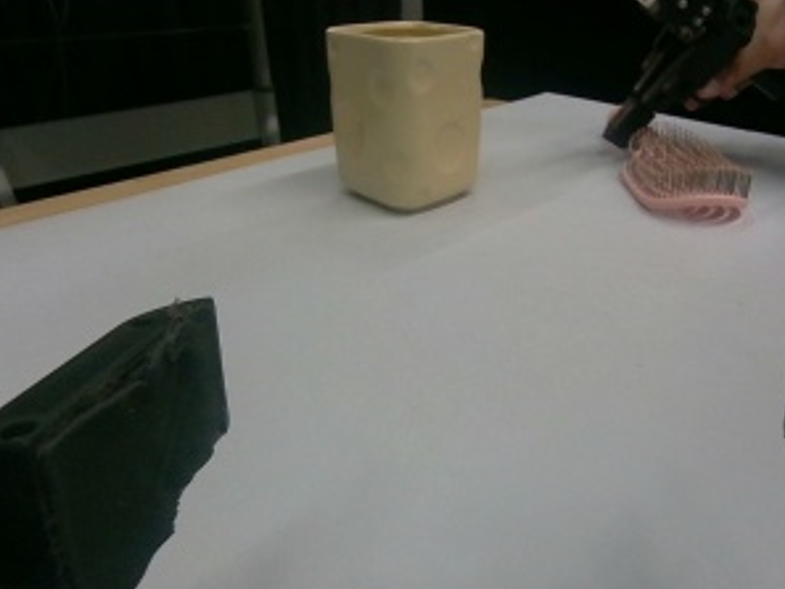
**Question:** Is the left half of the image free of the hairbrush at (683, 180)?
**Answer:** yes

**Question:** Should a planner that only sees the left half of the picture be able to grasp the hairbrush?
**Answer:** no

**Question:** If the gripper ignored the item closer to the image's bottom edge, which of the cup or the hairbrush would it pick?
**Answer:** the cup

